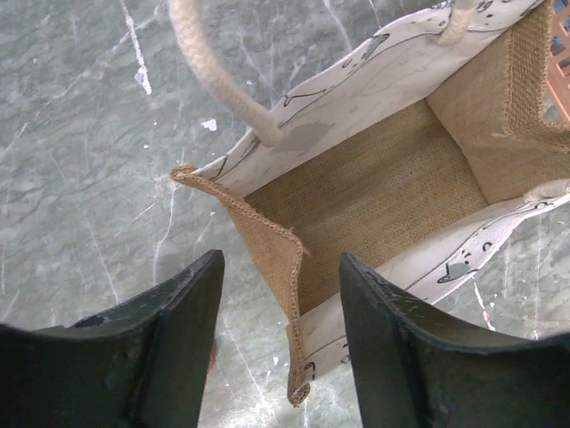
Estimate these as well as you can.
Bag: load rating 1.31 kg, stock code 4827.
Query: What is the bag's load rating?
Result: 1.31 kg
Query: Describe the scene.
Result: An open, empty bag with brown woven sides and pale printed panels sits on a grey, scuffed surface, seen from above. It has thick cream rope handles. Two dark gripper fingers reach in from the bottom of the view, and part of an orange-brown object with holes shows at the right edge.
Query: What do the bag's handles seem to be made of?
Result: They seem to be made of thick, soft rope, probably cotton.
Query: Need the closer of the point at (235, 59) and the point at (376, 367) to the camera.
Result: The point at (376, 367).
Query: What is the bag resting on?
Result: A grey, scuffed, marbled surface
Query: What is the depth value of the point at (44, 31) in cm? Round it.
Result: 33 cm.
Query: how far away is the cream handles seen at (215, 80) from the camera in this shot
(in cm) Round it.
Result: 12 cm.
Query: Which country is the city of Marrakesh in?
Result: Morocco
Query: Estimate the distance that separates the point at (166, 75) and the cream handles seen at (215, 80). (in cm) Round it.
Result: 23 cm.
